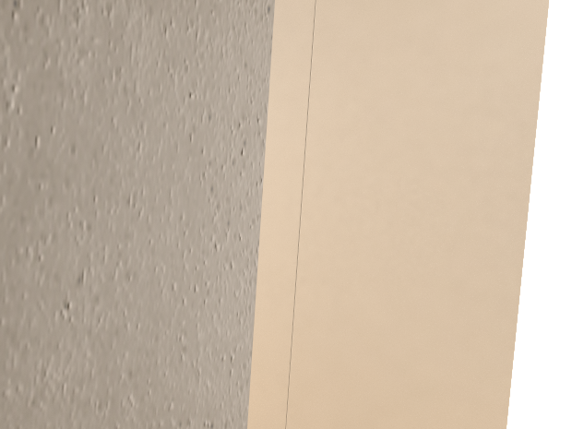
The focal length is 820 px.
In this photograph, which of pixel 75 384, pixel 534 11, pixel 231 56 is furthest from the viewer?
pixel 534 11

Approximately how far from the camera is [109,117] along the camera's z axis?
1.14 feet

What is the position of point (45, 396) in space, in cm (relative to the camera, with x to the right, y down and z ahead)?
(-10, 7, 32)

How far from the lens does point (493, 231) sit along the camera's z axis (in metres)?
2.80

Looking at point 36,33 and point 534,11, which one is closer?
point 36,33

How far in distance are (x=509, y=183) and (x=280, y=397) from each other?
1.16 meters

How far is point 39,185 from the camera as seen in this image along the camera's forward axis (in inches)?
12.2

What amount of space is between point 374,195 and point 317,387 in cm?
75

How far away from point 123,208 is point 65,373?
77 millimetres

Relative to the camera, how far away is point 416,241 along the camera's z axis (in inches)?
114

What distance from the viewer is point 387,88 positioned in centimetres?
291

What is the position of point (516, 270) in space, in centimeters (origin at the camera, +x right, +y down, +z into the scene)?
(76, 19, 277)

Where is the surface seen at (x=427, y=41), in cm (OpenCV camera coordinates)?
(48, -59, 285)

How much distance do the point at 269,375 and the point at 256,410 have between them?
0.15 meters

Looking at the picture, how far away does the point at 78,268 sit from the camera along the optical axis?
337 mm

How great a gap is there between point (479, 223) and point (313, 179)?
0.62 meters

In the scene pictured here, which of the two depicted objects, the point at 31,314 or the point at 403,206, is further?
the point at 403,206

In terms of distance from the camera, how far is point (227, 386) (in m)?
0.48

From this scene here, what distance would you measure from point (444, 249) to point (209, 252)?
249cm

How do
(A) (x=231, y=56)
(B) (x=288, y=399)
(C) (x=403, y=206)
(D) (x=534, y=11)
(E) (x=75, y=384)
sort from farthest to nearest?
(B) (x=288, y=399)
(C) (x=403, y=206)
(D) (x=534, y=11)
(A) (x=231, y=56)
(E) (x=75, y=384)

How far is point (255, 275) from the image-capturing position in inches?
19.9

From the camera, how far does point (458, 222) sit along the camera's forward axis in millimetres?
2837

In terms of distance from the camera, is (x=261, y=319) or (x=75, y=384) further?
(x=261, y=319)
